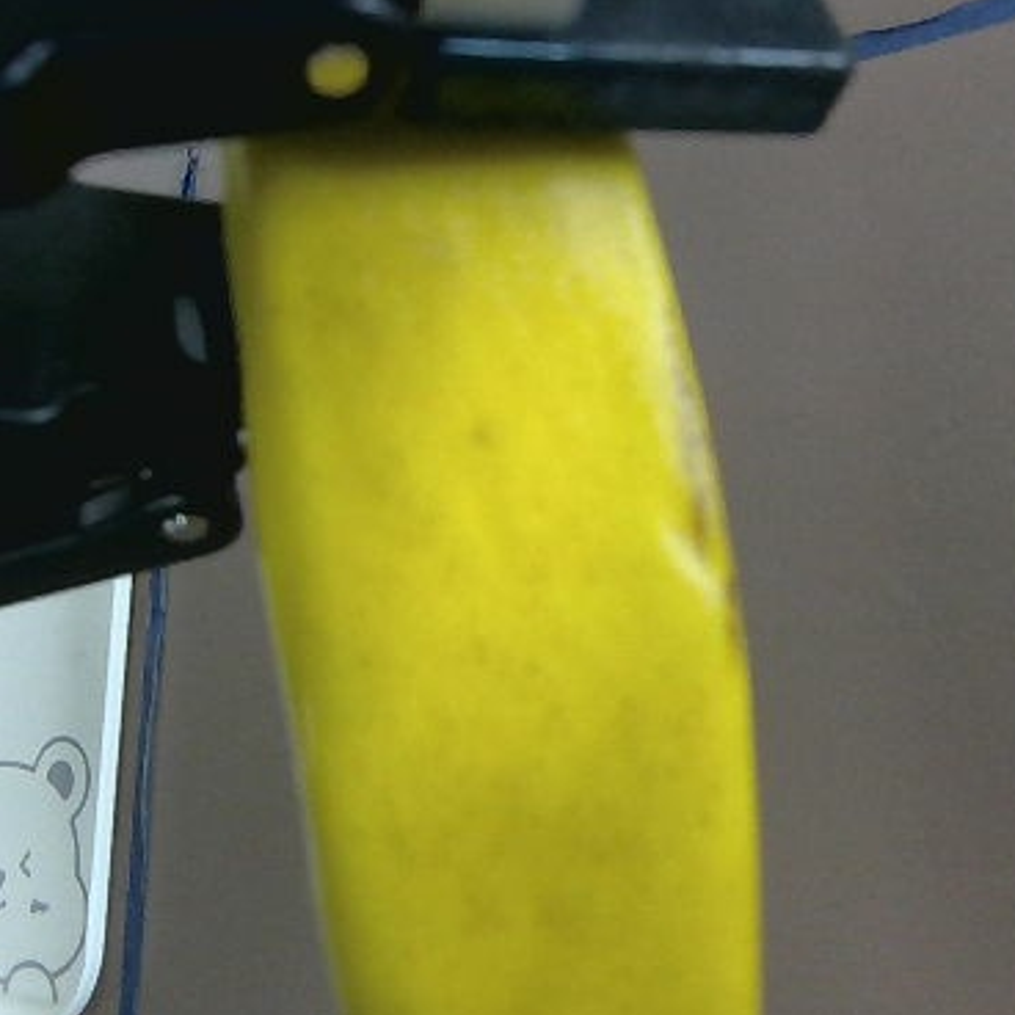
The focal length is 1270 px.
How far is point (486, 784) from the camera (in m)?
0.107
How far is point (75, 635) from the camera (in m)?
0.527
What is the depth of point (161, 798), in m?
0.484
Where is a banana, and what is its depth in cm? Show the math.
Position in the image: (495, 553)
Edges: (276, 634), (730, 580)
Size in the image = √((730 − 276)² + (634 − 580)²) = 457 px
Actual size ≈ 4.1 cm
Distance = focal length × actual size ÷ size in the image = 1270 × 4.1 ÷ 457 = 11.4 cm
